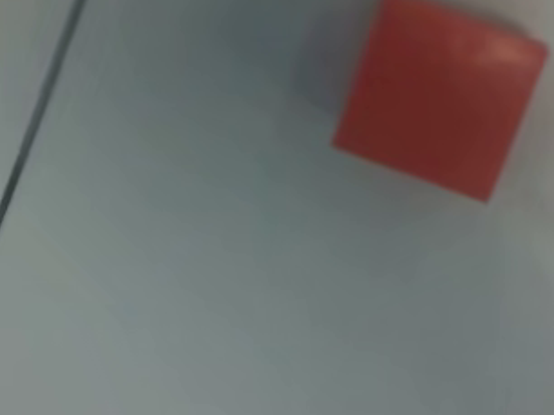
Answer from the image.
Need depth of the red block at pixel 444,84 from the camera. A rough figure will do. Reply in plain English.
Along the camera's viewing axis, the red block at pixel 444,84 is 26 cm out.

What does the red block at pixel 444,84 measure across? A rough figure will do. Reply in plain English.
Side to side, the width of the red block at pixel 444,84 is about 4 cm.

